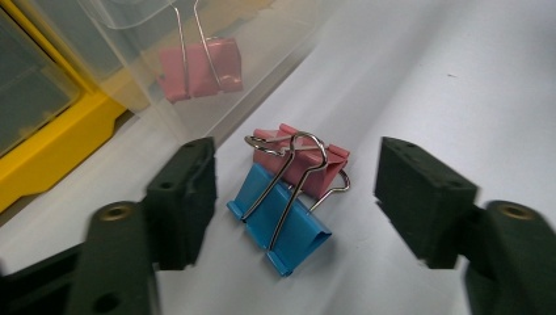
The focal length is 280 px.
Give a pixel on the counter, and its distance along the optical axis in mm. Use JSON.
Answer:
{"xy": [459, 79], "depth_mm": 164}

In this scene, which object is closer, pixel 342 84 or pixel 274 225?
pixel 274 225

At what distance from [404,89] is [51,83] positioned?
0.658 feet

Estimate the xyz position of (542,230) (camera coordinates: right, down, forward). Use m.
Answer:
(0.056, 0.016, 0.060)

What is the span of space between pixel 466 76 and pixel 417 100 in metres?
0.04

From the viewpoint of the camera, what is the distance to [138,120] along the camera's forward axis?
0.620 ft

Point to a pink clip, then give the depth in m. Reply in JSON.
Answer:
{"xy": [308, 163], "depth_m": 0.127}

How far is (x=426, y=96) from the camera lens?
16.0 centimetres

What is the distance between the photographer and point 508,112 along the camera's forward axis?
146mm

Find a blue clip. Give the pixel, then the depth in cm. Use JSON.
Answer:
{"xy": [282, 219], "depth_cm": 11.7}

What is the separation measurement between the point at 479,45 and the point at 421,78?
0.05m

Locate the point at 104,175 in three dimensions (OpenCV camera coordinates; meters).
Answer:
(-0.101, 0.011, 0.166)

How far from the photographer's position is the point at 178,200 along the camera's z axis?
6.8cm

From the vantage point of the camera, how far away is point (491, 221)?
62mm

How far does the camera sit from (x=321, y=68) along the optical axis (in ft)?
0.61

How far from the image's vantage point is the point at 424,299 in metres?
0.10

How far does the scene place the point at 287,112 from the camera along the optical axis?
168 millimetres

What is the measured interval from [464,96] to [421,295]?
0.11m

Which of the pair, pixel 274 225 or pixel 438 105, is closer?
pixel 274 225

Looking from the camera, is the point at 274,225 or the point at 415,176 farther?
the point at 274,225
